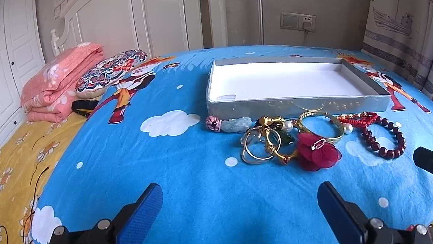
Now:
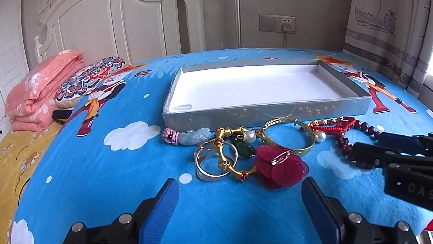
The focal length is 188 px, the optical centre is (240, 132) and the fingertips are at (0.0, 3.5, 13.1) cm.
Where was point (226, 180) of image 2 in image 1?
[269, 163]
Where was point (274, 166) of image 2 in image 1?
[314, 150]
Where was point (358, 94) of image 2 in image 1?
[379, 93]
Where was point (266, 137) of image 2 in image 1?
[302, 126]
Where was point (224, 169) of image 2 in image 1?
[270, 152]
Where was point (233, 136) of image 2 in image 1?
[273, 125]
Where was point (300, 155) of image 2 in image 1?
[332, 143]
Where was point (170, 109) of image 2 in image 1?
[214, 98]
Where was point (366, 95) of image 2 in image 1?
[386, 93]
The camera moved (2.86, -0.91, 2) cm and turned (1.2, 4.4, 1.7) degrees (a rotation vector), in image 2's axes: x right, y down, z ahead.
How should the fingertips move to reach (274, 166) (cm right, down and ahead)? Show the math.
In image 1: (314, 150)
Lens distortion: too large to triangulate
Depth by eye ≈ 15.0 cm
Right of the camera = (x - centre x) * depth / focal length = (274 - 240) * 15.0 / 188 = 2.7 cm
Down from the camera = (y - centre y) * depth / focal length = (166 - 132) * 15.0 / 188 = 2.7 cm
Offset = (right, down, depth) - fingertips = (2.7, 2.7, 15.0) - (0.0, 3.5, 13.1) = (2.7, -0.8, 1.9) cm
Between the fingers? no
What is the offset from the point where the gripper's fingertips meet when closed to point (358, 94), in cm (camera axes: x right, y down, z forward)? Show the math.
In image 1: (379, 93)
Lens distortion: too large to triangulate
Depth by eye ≈ 25.7 cm
Right of the camera ≈ 19.2 cm
Down from the camera ≈ -6.1 cm
Offset = (right, down, depth) - fingertips = (19.2, -6.1, 25.7) - (0.0, 3.5, 13.1) = (19.2, -9.6, 12.6) cm
Between the fingers? no
